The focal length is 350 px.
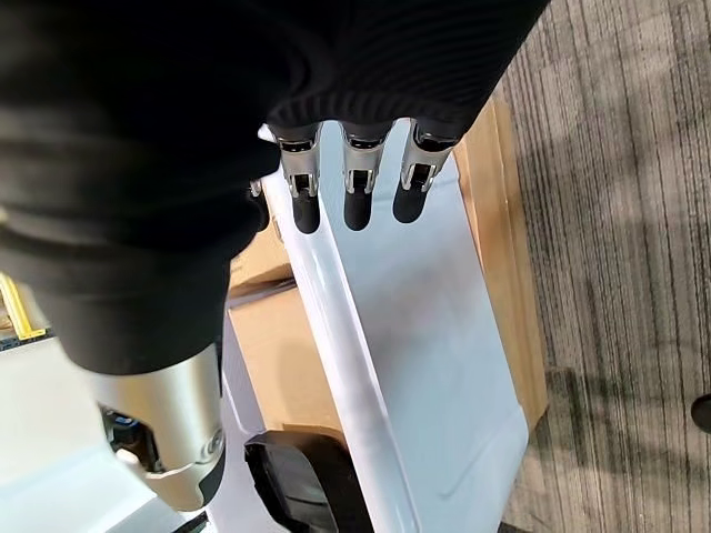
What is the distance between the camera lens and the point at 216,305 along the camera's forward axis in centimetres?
6.8

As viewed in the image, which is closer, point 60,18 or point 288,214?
point 60,18

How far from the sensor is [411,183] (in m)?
0.14

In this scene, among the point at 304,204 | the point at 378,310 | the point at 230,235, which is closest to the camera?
the point at 230,235

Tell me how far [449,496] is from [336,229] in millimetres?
217

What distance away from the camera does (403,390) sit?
0.764 ft

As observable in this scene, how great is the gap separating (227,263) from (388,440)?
19.0cm

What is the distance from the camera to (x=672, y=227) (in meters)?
0.42

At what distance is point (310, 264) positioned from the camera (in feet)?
0.61

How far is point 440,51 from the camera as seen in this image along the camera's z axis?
6.1cm

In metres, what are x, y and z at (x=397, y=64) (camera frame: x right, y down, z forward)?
(0.011, -0.040, 0.063)

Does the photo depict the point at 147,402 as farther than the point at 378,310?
No

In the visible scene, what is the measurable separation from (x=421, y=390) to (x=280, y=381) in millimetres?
208

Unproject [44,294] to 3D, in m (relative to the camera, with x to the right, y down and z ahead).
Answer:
(-0.045, 0.002, 0.054)

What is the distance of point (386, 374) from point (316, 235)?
99 mm

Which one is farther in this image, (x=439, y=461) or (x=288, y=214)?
(x=439, y=461)

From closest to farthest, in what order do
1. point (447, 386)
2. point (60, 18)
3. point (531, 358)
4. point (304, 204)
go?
1. point (60, 18)
2. point (304, 204)
3. point (447, 386)
4. point (531, 358)

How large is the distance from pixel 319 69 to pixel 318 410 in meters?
0.35

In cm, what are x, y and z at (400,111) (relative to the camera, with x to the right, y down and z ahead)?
(1.4, -3.8, 7.7)

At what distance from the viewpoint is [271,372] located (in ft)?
1.38

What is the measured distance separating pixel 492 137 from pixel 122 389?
0.48m

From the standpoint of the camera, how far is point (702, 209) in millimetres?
402

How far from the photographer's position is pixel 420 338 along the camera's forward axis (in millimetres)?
258
